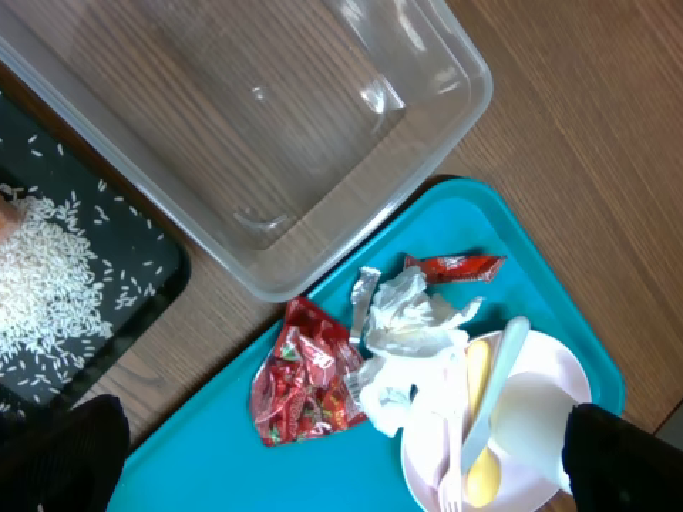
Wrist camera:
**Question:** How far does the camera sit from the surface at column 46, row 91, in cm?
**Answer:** 20.9 centimeters.

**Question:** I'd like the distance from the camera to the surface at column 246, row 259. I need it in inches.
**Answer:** 12.9 inches.

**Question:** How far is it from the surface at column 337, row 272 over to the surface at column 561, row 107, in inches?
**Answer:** 9.4 inches.

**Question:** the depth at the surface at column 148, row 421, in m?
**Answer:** 0.343 meters.

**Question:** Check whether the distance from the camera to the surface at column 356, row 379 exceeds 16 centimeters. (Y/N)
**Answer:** Y.

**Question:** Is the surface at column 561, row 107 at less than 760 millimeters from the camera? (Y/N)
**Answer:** Y.

